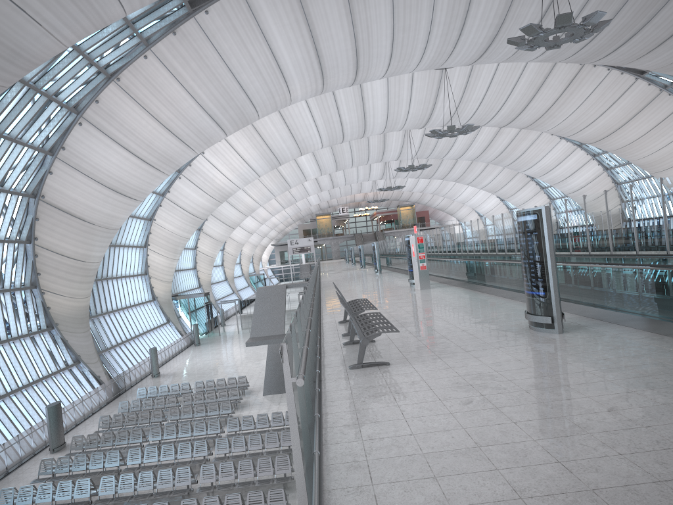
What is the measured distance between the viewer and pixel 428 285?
63.4 feet

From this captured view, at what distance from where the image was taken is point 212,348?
46539 mm

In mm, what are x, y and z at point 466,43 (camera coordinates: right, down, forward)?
(7060, -11328, 31542)

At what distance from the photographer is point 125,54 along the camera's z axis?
25.0 m

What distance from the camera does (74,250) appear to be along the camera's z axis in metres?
30.4

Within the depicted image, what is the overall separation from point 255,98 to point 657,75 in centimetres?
3086

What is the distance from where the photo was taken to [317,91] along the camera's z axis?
33.7m

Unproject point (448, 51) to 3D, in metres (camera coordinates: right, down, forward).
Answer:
(6.22, -11.15, 32.35)

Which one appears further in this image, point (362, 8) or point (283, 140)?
point (283, 140)

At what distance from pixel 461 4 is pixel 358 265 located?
31.5 m

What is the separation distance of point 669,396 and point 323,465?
120 inches

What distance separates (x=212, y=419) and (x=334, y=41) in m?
18.5

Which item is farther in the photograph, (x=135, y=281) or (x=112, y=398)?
(x=135, y=281)

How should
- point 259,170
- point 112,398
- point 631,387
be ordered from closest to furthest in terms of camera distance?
point 631,387 → point 112,398 → point 259,170

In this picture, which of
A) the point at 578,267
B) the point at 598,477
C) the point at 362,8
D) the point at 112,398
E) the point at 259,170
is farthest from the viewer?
the point at 259,170

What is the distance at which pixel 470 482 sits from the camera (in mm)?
3684

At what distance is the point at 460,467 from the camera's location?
394 centimetres

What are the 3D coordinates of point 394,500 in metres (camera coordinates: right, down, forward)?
(0.35, 1.51, 3.56)

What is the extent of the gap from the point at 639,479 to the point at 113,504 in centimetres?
1674

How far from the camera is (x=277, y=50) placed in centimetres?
2797

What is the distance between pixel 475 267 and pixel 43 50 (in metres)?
13.7

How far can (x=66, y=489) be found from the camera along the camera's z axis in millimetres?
16815

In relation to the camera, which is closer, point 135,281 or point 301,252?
point 301,252
